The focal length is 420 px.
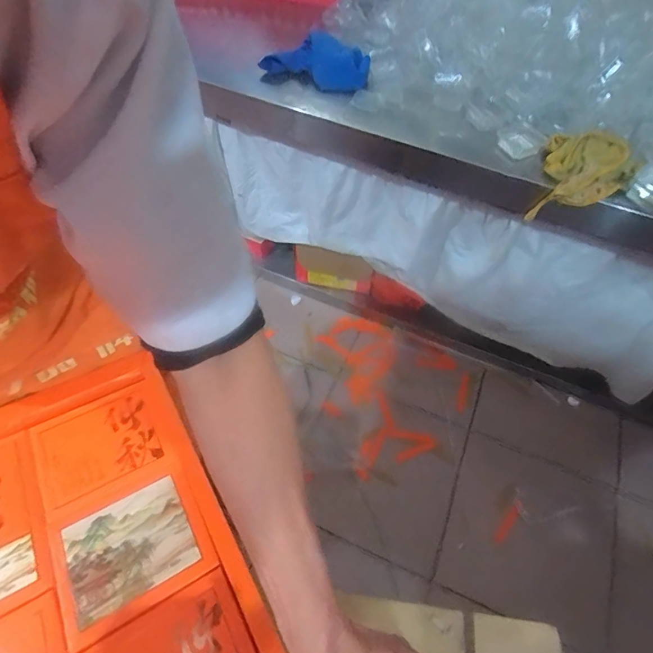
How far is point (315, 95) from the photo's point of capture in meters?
0.848

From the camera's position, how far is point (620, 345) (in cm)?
102.9

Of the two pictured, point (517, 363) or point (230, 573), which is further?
point (517, 363)

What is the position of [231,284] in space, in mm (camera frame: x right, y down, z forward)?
(-52, -23, 230)

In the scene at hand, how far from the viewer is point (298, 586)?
0.261 m

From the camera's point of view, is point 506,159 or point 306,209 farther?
point 306,209

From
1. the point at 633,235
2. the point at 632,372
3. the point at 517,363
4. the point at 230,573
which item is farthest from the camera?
the point at 517,363

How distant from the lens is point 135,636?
1.126ft

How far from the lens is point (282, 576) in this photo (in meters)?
0.265

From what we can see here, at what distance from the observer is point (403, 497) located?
1089mm

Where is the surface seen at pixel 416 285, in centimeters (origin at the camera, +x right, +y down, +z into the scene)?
(26.2, -11.9, 121.5)

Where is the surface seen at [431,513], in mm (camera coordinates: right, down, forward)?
(272, 484, 1076)

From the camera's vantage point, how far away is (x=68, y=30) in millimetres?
126

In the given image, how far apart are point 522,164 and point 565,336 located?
0.521 meters

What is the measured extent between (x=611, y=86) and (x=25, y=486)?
109.0 centimetres

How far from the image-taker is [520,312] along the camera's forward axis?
1.086m

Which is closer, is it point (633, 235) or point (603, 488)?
point (633, 235)

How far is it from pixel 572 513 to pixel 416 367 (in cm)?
54.0

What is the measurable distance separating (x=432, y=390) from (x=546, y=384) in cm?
35.8

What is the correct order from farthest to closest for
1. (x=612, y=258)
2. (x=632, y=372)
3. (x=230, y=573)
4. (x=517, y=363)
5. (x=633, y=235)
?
(x=517, y=363)
(x=632, y=372)
(x=612, y=258)
(x=633, y=235)
(x=230, y=573)

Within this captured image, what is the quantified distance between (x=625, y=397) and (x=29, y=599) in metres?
1.295

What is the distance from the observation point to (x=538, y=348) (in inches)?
45.72

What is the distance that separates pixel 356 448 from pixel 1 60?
109.7 centimetres
